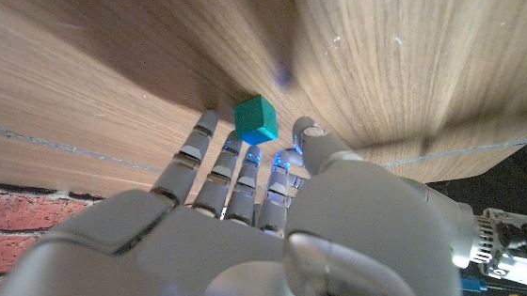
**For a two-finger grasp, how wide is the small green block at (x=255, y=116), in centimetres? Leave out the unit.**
3.4

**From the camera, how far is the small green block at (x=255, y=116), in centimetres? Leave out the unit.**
16.0

